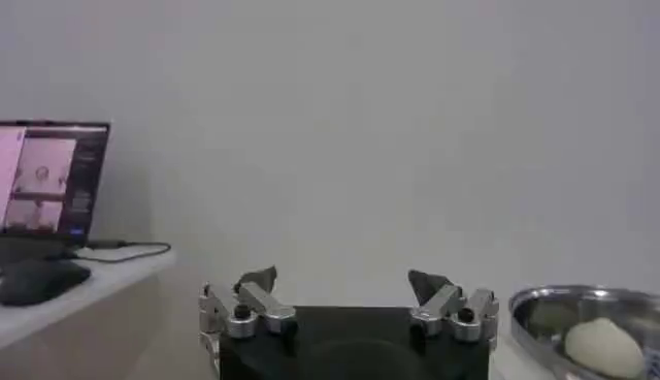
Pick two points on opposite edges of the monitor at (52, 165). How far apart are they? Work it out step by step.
Real size ~ 24.9 cm
Opposite edges: (50, 239), (54, 122)
Size in the image = sqrt((54 - 50)**2 + (239 - 122)**2) = 117 px
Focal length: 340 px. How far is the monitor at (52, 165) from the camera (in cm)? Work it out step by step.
Distance from the camera = focal length * real size / size in the image = 340 * 24.9 / 117 = 72.4 cm
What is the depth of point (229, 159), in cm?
75.8
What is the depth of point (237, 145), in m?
0.75
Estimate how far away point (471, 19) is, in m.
0.63
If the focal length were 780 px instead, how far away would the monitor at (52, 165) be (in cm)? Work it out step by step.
Distance from the camera = focal length * real size / size in the image = 780 * 24.9 / 117 = 166.0 cm
